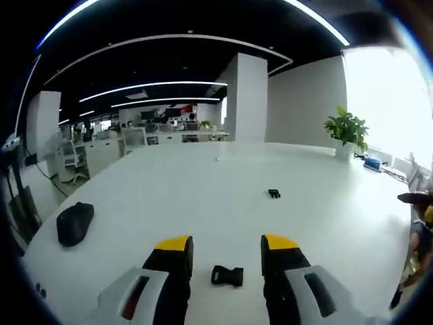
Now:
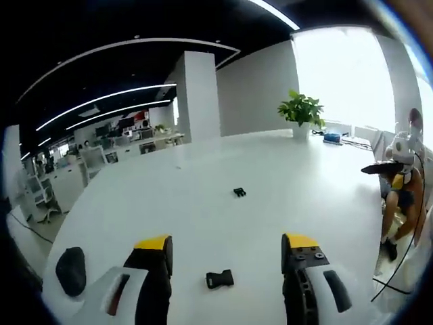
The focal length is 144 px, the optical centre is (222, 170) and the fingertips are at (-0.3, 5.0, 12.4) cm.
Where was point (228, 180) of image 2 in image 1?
[264, 182]
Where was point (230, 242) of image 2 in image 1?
[251, 241]
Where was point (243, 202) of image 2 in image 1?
[275, 206]
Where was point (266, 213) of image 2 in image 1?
[295, 222]
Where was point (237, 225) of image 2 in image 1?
[262, 226]
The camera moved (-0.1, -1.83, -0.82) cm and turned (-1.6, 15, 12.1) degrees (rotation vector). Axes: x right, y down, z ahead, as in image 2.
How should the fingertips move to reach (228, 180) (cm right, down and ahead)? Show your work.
In image 1: (264, 182)
Lens distortion: small
Without the rotation = (264, 182) rotated by (1.6, -15, -12.1) degrees = (226, 173)
Disparity in y = 173 - 180 = -7 px, too small to triangulate
Depth ~ 37.5 cm
Right of the camera ~ 1.4 cm
Down from the camera ~ 2.7 cm
Offset = (right, down, depth) - fingertips = (1.4, 2.7, 37.5) - (-0.3, 5.0, 12.4) = (1.7, -2.3, 25.1) cm
Would closing now pinch that exact spot? no
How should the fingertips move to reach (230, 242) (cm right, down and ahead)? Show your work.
In image 1: (251, 241)
Lens distortion: too large to triangulate
Depth ~ 18.1 cm
Right of the camera ~ 1.0 cm
Down from the camera ~ 10.0 cm
Offset = (right, down, depth) - fingertips = (1.0, 10.0, 18.1) - (-0.3, 5.0, 12.4) = (1.3, 5.0, 5.7) cm
Would closing now pinch that exact spot? no
